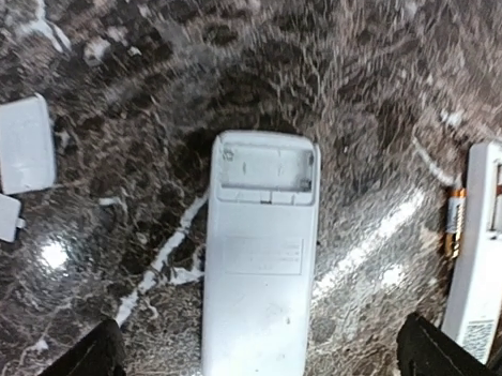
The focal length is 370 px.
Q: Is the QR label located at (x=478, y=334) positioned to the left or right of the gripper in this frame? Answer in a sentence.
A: To center on the QR label located at (x=478, y=334), the arm must translate right.
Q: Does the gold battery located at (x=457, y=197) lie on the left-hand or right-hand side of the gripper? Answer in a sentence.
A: With the gripper as reference, the gold battery located at (x=457, y=197) sits to the right.
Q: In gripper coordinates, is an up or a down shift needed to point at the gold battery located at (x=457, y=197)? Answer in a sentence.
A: For pointing at the gold battery located at (x=457, y=197), the required vertical shift in the gripper's own frame is down.
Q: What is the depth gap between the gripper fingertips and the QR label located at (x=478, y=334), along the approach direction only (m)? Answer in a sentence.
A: Along where the gripper points, the separation between its tips and the QR label located at (x=478, y=334) is 0.056m.
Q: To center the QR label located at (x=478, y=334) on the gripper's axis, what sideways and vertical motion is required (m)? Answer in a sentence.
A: To line the gripper up with the QR label located at (x=478, y=334) in its own frame, it should move 0.140m to the right and 0.096m down.
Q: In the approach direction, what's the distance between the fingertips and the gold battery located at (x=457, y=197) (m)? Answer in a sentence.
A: Along where the gripper points, the separation between its tips and the gold battery located at (x=457, y=197) is 0.110m.
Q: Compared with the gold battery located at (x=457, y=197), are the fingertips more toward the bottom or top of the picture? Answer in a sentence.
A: The fingertips are nearer the bottom of the picture than the gold battery located at (x=457, y=197).
